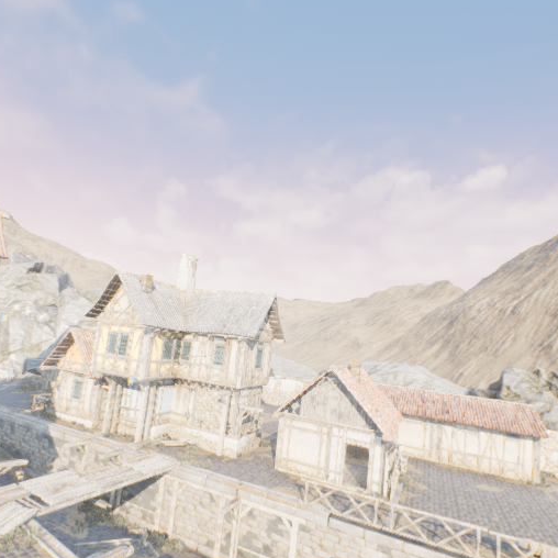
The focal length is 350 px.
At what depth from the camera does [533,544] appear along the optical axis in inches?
448

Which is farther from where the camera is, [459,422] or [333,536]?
[459,422]

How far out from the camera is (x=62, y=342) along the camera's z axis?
2320 cm

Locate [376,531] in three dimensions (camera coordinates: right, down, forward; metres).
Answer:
(3.79, 9.94, 13.13)

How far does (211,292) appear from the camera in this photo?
24.5 metres

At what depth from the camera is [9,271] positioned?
52986mm

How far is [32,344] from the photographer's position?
152 feet

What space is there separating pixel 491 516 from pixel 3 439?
29.2 meters

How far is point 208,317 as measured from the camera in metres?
22.3

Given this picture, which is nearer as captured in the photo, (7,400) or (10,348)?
(7,400)

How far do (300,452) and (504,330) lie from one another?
57883 millimetres

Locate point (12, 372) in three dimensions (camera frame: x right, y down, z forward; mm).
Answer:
(-34789, 12430, 43783)

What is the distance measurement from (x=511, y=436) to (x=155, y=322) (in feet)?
77.0

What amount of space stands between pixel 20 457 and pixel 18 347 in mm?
30669

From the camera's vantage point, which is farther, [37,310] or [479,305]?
[479,305]

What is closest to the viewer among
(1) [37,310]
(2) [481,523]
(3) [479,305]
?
(2) [481,523]

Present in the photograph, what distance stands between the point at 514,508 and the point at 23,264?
224 feet

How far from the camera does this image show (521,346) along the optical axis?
5583 cm

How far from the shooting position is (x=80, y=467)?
19321 mm

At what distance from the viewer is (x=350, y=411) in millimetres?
17663

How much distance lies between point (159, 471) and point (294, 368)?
2946cm

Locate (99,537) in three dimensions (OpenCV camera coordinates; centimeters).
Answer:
(-862, 1243, 1556)

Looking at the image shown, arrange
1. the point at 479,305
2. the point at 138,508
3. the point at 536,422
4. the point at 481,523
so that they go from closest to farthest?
1. the point at 481,523
2. the point at 138,508
3. the point at 536,422
4. the point at 479,305
